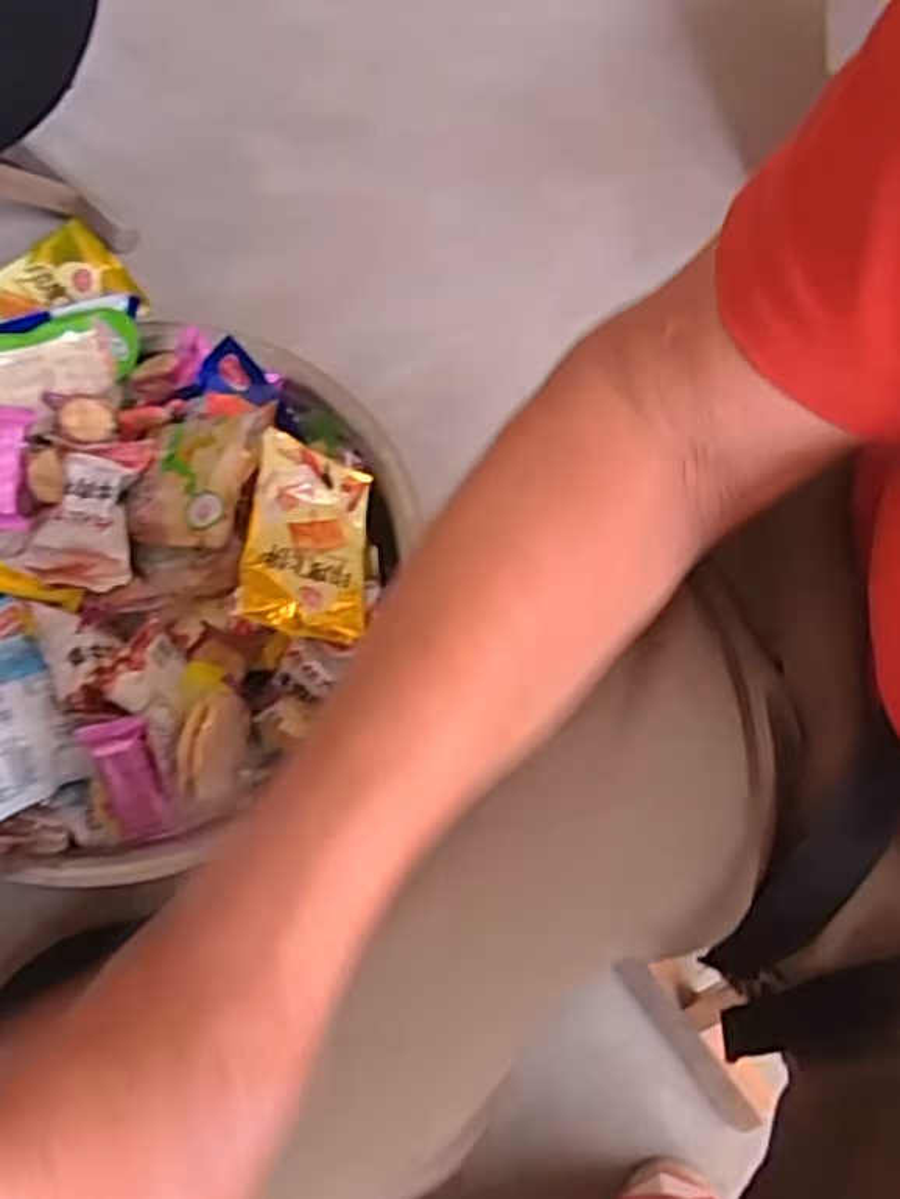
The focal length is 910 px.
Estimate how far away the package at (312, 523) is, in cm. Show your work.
Opposite edges: (324, 455), (296, 638)
Physical size ≈ 13.7 cm
Size in pixels = √((324 − 296)² + (638 − 455)²) = 185 px
Depth = focal length × physical size / size in pixels = 910 × 13.7 / 185 = 67.4 cm
